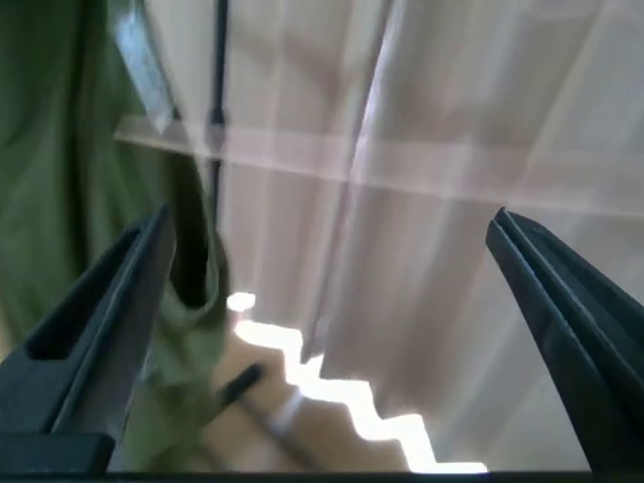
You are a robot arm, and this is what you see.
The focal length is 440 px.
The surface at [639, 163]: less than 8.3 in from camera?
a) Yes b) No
b
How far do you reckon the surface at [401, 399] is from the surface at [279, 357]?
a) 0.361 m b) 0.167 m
a
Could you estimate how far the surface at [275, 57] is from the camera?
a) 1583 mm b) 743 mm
b
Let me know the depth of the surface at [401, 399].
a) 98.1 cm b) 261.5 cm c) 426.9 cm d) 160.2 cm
a
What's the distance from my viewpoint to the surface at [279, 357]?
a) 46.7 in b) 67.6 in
a
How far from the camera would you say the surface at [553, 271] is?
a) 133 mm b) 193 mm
a
